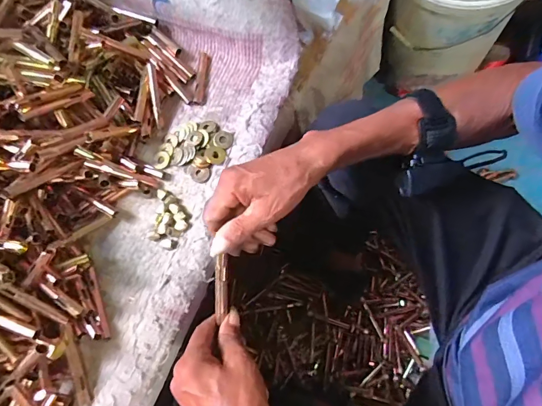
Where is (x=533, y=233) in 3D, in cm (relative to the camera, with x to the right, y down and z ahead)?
(31.9, 3.7, 43.8)

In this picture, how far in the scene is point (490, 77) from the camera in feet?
1.200

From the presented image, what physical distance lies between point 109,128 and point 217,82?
0.163 m

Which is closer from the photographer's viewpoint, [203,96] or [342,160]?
[342,160]

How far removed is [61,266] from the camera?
0.409 metres

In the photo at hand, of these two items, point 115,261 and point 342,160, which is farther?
point 115,261

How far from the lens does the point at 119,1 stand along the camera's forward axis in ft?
1.756

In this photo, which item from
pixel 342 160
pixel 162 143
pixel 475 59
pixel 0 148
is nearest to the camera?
pixel 342 160

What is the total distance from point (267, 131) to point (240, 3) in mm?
168

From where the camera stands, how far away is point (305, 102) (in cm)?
58.5

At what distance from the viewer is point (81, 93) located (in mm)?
454

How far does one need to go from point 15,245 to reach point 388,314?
2.464ft

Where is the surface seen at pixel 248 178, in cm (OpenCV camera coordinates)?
(-2.1, -2.3, 34.0)

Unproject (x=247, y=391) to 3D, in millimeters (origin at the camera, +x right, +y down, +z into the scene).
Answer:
(-18, 151, 292)

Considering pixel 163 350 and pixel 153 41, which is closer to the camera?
pixel 163 350

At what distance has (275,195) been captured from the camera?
0.339 metres

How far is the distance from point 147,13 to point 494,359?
24.04 inches

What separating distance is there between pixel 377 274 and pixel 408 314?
0.360 ft

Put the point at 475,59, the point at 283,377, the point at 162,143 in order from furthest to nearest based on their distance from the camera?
1. the point at 475,59
2. the point at 283,377
3. the point at 162,143

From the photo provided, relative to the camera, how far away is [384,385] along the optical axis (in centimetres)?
78.4

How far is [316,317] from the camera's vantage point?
78.3 cm

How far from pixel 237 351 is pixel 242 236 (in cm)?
10.1

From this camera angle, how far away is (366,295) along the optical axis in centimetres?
87.7
